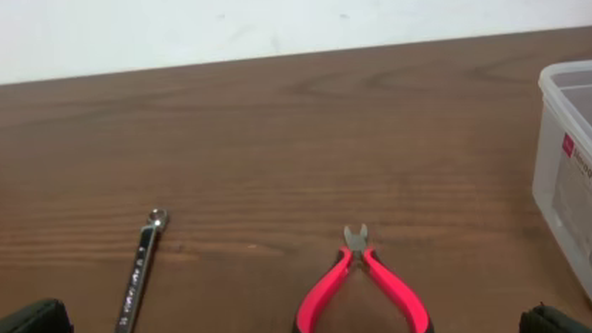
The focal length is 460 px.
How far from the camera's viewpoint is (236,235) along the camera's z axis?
1.146 feet

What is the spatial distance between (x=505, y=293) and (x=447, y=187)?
0.341ft

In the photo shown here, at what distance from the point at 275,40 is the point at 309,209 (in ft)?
0.99

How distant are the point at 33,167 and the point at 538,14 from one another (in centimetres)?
60.1

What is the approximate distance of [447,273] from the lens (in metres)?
0.30

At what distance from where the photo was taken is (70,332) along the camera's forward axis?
100 mm

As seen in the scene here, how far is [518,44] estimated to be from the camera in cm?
55.2

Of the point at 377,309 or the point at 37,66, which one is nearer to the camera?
the point at 377,309

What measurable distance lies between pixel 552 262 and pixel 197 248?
24.3 centimetres

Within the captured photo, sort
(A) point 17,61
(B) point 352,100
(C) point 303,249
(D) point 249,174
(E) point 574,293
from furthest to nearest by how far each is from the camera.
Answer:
(A) point 17,61 > (B) point 352,100 > (D) point 249,174 > (C) point 303,249 > (E) point 574,293

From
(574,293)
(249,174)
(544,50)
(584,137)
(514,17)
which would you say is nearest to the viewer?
(584,137)

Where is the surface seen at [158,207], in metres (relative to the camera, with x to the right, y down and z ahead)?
(-0.115, 0.034, 0.387)

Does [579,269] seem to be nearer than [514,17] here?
Yes

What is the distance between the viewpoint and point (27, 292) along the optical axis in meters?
0.33

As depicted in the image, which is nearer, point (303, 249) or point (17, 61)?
point (303, 249)

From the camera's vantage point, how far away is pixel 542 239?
1.017 feet

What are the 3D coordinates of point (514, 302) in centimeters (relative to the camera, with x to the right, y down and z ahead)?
(13.1, 8.1, 27.5)

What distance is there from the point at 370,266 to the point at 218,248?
11.4 cm

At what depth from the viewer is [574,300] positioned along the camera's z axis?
27.0 cm

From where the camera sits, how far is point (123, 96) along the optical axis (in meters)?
0.57

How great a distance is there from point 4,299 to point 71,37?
38.5 cm

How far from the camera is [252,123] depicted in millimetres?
479

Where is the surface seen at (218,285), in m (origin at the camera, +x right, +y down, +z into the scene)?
(-0.052, 0.080, 0.312)
